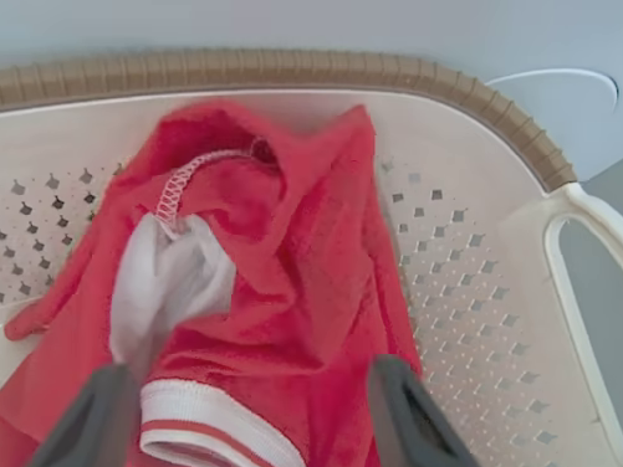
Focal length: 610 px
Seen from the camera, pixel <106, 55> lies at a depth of 195 millimetres.
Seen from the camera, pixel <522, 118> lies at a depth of 216 millimetres.
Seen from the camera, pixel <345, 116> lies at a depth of 216 millimetres.
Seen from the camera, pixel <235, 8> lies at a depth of 188 millimetres.
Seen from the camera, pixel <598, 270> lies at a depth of 376 millimetres.
